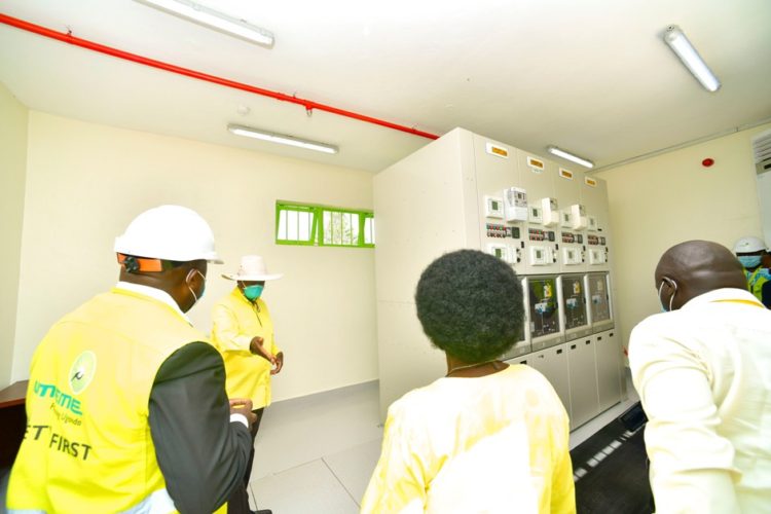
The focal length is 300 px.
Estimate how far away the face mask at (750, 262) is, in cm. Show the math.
Edges: (738, 259), (761, 259)
Physical size ≈ 21.4 cm
Size in the image = 761 - 738 = 23 px
Distance from the camera = focal length * physical size / size in the image = 300 * 21.4 / 23 = 279.1 cm
